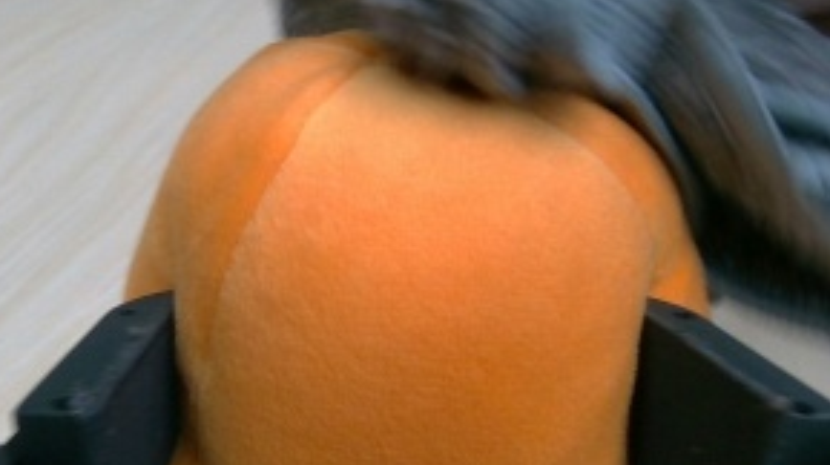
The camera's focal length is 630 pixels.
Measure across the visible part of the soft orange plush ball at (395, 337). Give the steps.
Actual size ≈ 6.2 cm
Edge pixels: (178, 332), (637, 344)
Size in the image = √((637 − 178)² + (344 − 332)²) = 459 px
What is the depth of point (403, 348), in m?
0.073
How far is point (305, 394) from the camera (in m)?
0.075
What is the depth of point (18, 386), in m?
0.201
